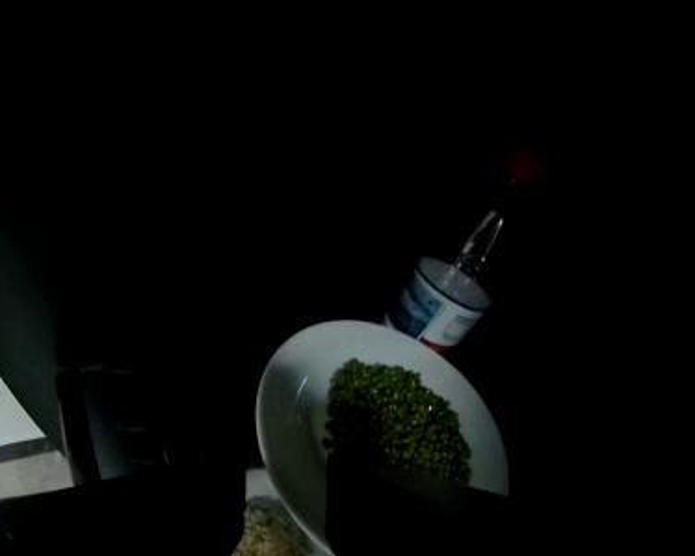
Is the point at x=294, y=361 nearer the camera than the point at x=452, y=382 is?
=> Yes
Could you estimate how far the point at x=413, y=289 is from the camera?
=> 8.3 in
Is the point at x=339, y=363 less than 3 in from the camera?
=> No
